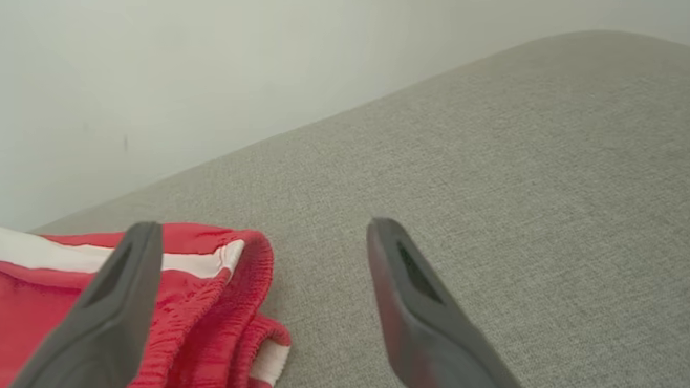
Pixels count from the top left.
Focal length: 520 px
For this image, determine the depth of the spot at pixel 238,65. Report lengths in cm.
58.4 cm

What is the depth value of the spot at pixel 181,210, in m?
0.374 m

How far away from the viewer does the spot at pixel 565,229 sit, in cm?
25.8 cm

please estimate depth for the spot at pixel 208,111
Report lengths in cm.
59.8 cm

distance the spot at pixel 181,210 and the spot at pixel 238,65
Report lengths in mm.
262 mm

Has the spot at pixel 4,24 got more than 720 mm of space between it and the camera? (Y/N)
N

